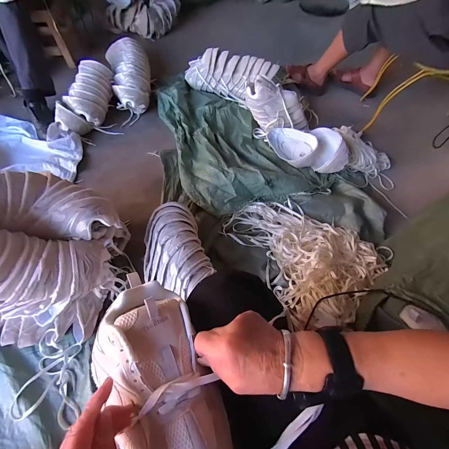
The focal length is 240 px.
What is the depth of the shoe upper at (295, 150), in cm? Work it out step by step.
Endpoints: (268, 143), (318, 143)
Real size: about 21.3 cm
Size in pixels = 318 - 268 = 50 px
Distance from the camera = focal length * real size / size in pixels = 240 * 21.3 / 50 = 102.2 cm
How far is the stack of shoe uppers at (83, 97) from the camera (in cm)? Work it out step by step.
Endpoints: (104, 64), (65, 131)
Real size: about 35.2 cm
Size in pixels = sqrt((104 - 65)^2 + (131 - 64)^2) = 78 px
Distance from the camera = focal length * real size / size in pixels = 240 * 35.2 / 78 = 108.3 cm
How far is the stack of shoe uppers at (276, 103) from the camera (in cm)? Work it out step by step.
Endpoints: (245, 103), (301, 103)
Real size: about 24.4 cm
Size in pixels = 301 - 245 = 56 px
Distance from the camera = focal length * real size / size in pixels = 240 * 24.4 / 56 = 104.6 cm
